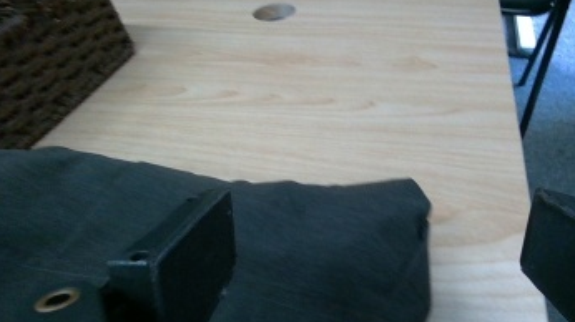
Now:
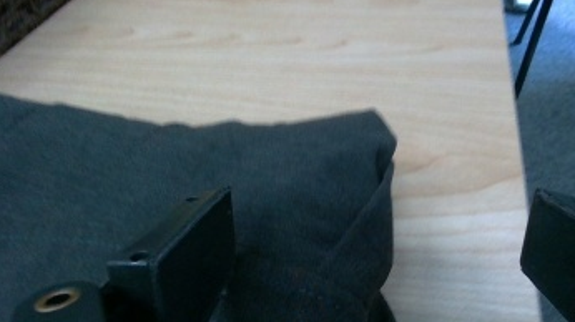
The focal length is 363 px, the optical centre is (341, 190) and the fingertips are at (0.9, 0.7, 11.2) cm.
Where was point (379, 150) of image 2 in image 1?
[418, 213]
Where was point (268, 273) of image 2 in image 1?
[341, 315]
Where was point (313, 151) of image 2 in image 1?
[364, 213]
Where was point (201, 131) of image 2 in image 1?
[263, 188]
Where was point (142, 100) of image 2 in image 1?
[197, 154]
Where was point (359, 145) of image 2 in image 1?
[403, 208]
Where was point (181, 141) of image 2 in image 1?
[249, 199]
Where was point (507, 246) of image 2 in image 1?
[523, 291]
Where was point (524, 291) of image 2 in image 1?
out of view
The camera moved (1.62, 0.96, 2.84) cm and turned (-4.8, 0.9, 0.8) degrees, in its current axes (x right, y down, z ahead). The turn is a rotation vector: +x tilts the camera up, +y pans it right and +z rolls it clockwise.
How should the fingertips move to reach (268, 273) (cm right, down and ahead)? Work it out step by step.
Match in image 1: (341, 315)
Lens distortion: small
With the camera's turn undone = (341, 315) rotated by (4.8, -0.9, -0.8) degrees = (337, 282)
Shift in x = 337 - 268 = 69 px
Pixels from centre = 337 - 341 = -4 px
Depth = (focal length * move right - pixels from centre * move ahead) / shift = (363 * 1.62 - (-4) * 2.84) / 69 = (588.06 - (-11.36)) / 69 = 599.42 / 69 = 8.7 cm
Right of the camera = (x - centre x) * depth / focal length = (268 - 341) * 8.7 / 363 = -1.7 cm
Down from the camera = (y - centre y) * depth / focal length = (273 - 190) * 8.7 / 363 = 2.0 cm
Offset = (right, down, depth) - fingertips = (-1.7, 2.0, 8.7) - (0.9, 0.7, 11.2) = (-2.6, 1.3, -2.5) cm
Would the fingertips close on that exact spot? maybe
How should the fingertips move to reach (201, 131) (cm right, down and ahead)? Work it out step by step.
Match in image 1: (263, 188)
Lens distortion: small
With the camera's turn undone = (263, 188) rotated by (4.8, -0.9, -0.8) degrees = (256, 159)
Shift in x = 256 - 201 = 55 px
Pixels from centre = 256 - 341 = -85 px
Depth = (focal length * move right - pixels from centre * move ahead) / shift = (363 * 1.62 - (-85) * 2.84) / 55 = (588.06 - (-241.4)) / 55 = 829.46 / 55 = 15.1 cm
Right of the camera = (x - centre x) * depth / focal length = (201 - 341) * 15.1 / 363 = -5.8 cm
Down from the camera = (y - centre y) * depth / focal length = (131 - 190) * 15.1 / 363 = -2.5 cm
Offset = (right, down, depth) - fingertips = (-5.8, -2.5, 15.1) - (0.9, 0.7, 11.2) = (-6.7, -3.2, 3.9) cm
Would the fingertips close on that exact spot? no
